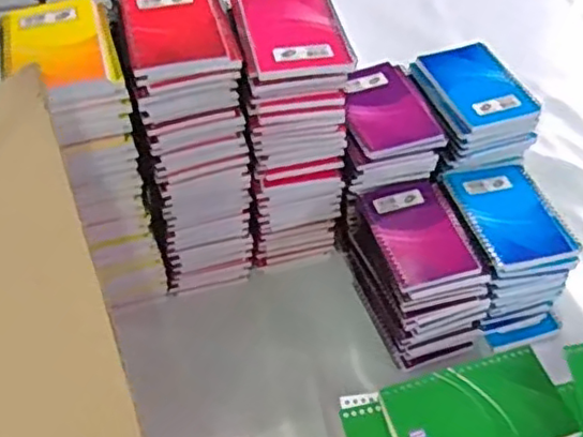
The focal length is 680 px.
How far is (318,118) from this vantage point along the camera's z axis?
65.3 cm

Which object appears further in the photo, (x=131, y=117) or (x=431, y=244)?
(x=431, y=244)

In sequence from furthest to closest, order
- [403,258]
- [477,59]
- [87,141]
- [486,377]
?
[477,59] → [403,258] → [87,141] → [486,377]

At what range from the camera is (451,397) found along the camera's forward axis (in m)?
0.509

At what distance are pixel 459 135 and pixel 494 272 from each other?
156 millimetres

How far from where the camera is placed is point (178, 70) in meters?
0.600

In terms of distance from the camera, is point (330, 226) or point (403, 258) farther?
point (330, 226)

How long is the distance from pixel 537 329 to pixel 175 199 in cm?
41.0

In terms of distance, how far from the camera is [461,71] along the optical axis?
76.7 cm

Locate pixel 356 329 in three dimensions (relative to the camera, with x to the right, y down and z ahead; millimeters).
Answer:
(73, 124, 745)

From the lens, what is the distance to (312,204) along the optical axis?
2.420 feet

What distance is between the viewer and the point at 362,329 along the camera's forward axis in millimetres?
745

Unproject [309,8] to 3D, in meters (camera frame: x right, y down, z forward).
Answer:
(0.017, -0.197, 0.656)

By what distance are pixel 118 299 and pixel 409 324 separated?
1.033 feet

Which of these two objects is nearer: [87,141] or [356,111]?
[87,141]

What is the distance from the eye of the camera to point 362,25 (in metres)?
1.122

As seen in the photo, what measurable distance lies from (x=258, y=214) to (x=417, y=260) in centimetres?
18.0

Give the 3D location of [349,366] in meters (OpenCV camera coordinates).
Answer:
(0.063, 0.160, 0.716)

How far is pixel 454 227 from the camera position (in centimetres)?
68.1

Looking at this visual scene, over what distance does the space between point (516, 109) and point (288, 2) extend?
0.866ft

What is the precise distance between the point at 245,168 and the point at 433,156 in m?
0.195

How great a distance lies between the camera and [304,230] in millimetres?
789

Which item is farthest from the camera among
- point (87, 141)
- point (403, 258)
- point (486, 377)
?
point (403, 258)
